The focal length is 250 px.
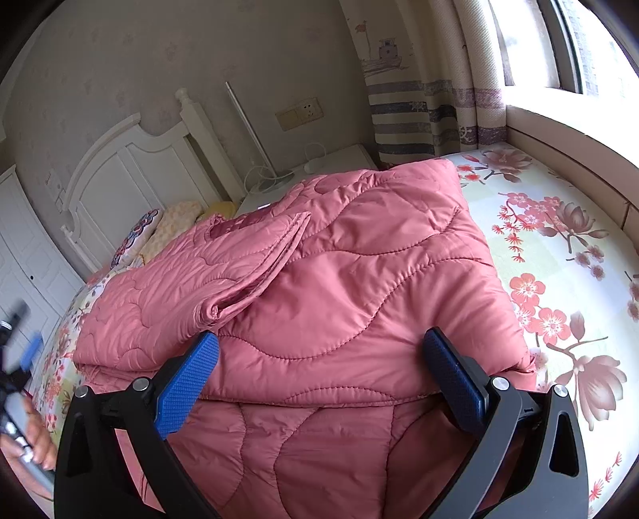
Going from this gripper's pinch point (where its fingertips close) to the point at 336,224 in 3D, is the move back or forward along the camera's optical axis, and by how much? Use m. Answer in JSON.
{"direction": "forward", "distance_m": 0.056}

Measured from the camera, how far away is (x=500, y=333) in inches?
3.51

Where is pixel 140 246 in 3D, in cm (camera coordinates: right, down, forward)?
(-76.1, -7.2, 83.0)

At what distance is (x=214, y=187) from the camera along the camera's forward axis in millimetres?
1028

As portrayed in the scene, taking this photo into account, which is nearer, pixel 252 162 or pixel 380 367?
pixel 380 367

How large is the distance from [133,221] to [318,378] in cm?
149.9

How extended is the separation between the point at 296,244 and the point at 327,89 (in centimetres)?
90.6

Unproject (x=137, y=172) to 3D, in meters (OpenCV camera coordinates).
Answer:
(-0.932, -0.461, 0.928)

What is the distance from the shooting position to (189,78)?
2.305 ft

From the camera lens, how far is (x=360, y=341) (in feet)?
0.411

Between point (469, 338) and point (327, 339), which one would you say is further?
point (327, 339)

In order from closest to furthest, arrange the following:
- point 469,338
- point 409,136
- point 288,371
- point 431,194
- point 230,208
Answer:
point 469,338 < point 288,371 < point 431,194 < point 409,136 < point 230,208

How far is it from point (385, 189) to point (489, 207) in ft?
0.377

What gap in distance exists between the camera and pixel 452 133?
17.33 inches

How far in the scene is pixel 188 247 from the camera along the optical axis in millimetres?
334

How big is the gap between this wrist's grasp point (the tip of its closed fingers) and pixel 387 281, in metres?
0.046

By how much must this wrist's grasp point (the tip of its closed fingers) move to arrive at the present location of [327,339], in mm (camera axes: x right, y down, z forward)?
(2, 5, 1)

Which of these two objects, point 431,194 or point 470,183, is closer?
point 431,194

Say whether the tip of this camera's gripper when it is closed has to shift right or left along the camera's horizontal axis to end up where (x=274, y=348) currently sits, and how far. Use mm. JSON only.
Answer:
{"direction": "left", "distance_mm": 28}

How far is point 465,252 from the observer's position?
128 mm

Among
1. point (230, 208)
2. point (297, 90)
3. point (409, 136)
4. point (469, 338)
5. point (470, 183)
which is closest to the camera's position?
point (469, 338)

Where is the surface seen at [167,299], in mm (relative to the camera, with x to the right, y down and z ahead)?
(-133, 31, 181)

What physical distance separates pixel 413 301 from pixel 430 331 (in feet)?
0.078

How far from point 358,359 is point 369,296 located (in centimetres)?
3.7

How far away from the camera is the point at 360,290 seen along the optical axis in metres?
0.143

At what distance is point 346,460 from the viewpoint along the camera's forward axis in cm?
8.5

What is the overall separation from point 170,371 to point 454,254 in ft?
0.502
